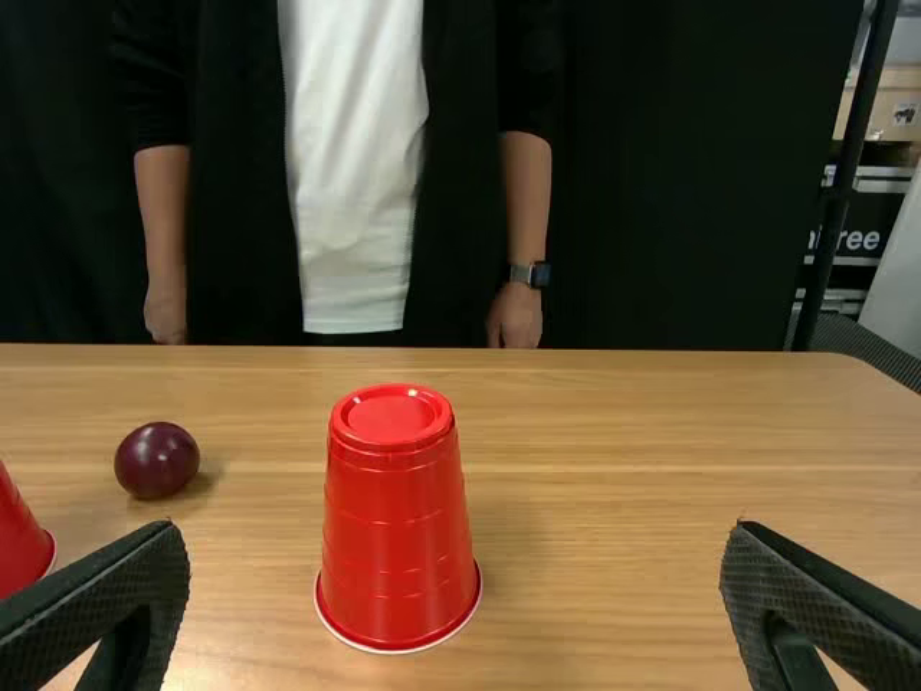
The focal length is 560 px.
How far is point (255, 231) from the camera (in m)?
0.640
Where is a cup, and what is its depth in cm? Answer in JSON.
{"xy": [397, 589], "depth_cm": 27.8}
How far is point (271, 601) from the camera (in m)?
0.313
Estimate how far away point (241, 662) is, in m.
0.277
